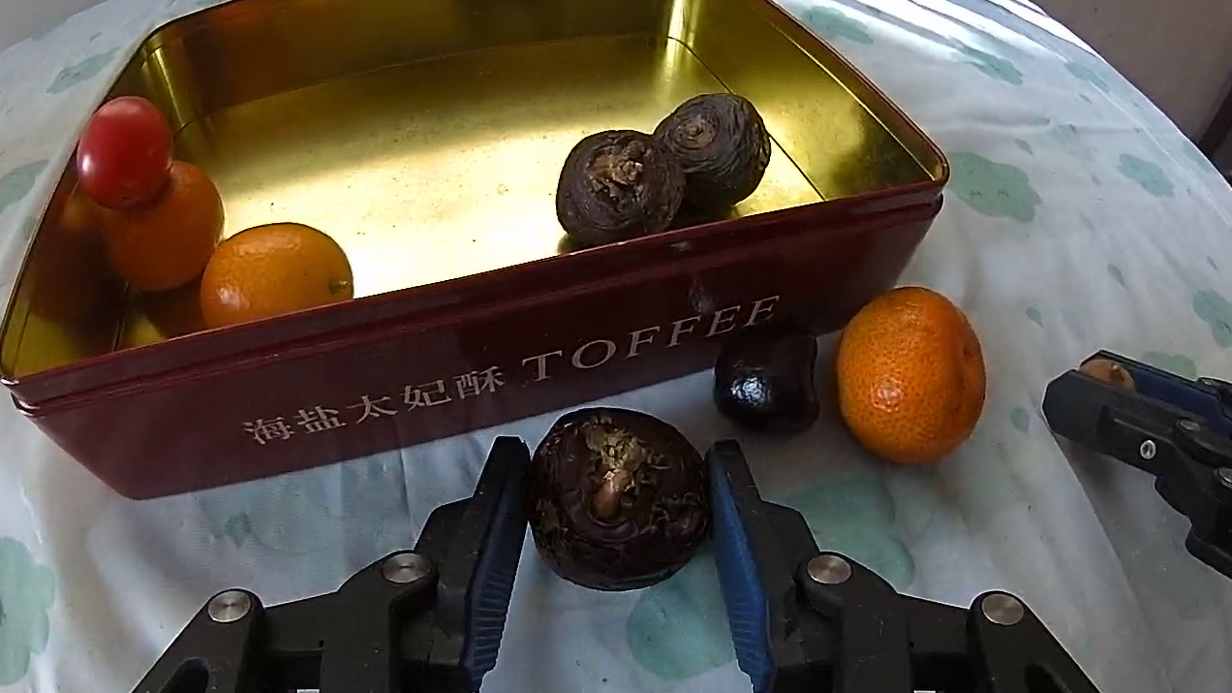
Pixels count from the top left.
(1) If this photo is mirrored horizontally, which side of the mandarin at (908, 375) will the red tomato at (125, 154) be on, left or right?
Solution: right
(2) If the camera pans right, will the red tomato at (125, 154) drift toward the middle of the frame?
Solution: no
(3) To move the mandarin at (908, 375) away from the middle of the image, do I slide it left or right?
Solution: right
